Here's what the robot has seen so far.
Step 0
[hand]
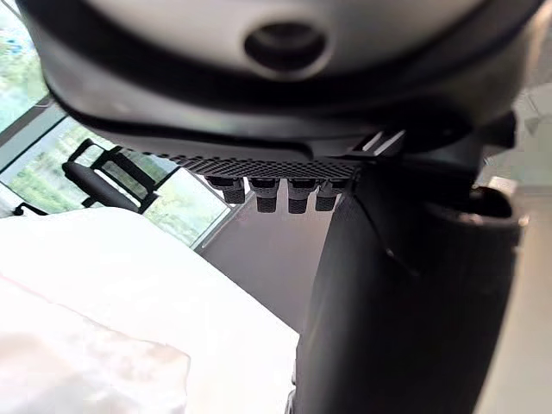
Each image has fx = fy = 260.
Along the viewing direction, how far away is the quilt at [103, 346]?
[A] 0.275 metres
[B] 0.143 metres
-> A
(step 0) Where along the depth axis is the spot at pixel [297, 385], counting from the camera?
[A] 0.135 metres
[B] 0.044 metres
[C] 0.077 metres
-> C
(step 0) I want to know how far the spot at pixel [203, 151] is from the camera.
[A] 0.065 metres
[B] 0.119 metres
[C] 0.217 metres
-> A
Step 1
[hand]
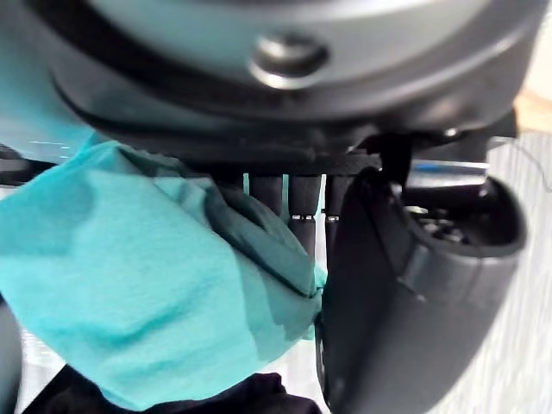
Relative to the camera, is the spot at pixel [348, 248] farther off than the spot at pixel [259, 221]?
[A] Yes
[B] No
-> B
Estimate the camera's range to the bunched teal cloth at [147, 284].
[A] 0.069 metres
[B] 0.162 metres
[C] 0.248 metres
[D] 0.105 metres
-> A
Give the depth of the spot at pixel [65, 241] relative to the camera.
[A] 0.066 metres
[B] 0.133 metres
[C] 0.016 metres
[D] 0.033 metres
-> A
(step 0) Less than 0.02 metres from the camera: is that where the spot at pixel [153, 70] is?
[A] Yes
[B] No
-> B
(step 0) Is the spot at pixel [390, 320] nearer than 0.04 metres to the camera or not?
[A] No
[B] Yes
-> A
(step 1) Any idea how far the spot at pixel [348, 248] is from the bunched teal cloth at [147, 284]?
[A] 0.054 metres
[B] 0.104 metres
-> A
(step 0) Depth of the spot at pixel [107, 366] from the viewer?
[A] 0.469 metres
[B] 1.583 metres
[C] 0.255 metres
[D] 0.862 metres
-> C
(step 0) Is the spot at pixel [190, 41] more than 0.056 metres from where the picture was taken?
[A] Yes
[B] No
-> B
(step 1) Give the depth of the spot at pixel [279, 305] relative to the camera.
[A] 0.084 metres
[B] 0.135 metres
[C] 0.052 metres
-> A
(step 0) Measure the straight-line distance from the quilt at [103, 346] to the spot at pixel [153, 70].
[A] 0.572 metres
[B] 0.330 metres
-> B
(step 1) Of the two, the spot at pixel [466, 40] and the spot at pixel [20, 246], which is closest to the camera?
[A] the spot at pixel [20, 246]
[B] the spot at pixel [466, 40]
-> B
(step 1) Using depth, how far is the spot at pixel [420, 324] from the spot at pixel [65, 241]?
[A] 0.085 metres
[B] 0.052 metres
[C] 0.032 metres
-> A
